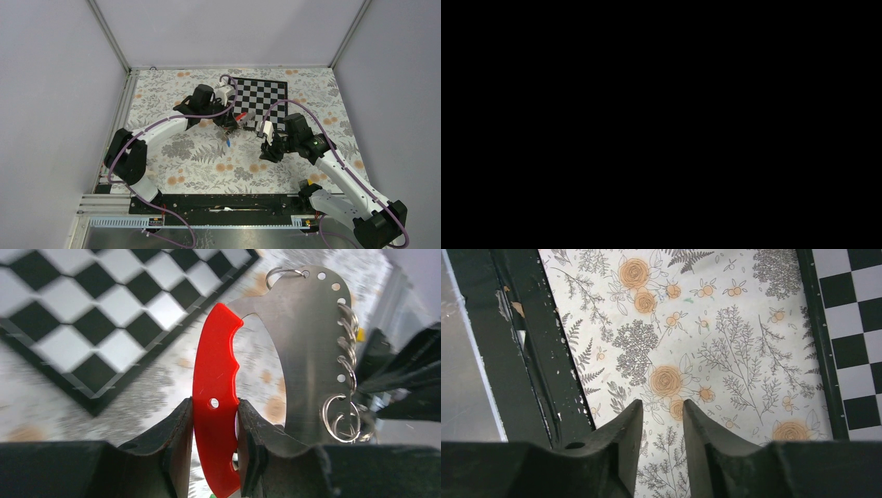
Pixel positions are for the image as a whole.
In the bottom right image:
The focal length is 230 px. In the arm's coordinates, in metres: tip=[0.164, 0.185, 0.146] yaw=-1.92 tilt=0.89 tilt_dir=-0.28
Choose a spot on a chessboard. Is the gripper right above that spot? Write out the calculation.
Chessboard: at (857, 327)
Going straight down, the gripper lands at: (673, 391)
Error right in the picture ≈ 0.211 m
Error up in the picture ≈ 0.075 m
Picture right, in the arm's axes = (cos(yaw), sin(yaw)) = (cos(-1.92), sin(-1.92)) = (-0.342, -0.940)
Picture up, in the arm's axes = (-sin(yaw), cos(yaw)) = (0.940, -0.342)
Move = error right × picture right + error up × picture up = 0.211 × (-0.342, -0.940) + 0.075 × (0.940, -0.342) = (-0.002, -0.224) m
Target = tip + move = (0.164, 0.185) + (-0.002, -0.224) = (0.162, -0.039) m
Distance to move = √((-0.002)² + (-0.224)²) = 0.224 m
Lined up (within 0.02 m)? 0.224 ≥ 0.02, so no
